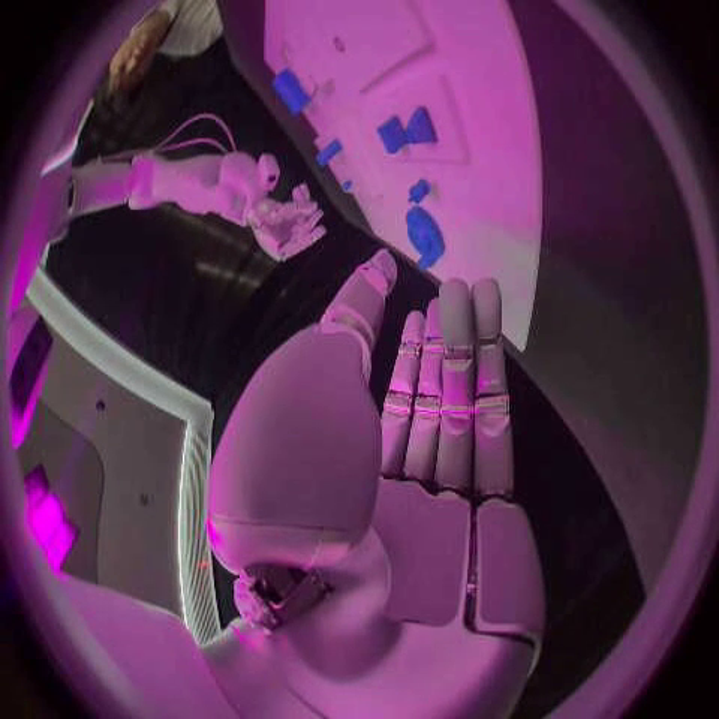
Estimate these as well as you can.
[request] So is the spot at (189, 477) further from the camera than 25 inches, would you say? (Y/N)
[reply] Y
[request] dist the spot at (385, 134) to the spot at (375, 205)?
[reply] 7.7 inches
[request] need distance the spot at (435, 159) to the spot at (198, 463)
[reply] 81.3 inches
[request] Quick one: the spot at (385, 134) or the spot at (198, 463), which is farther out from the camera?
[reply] the spot at (198, 463)
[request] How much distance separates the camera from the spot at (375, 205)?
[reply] 12.1 inches
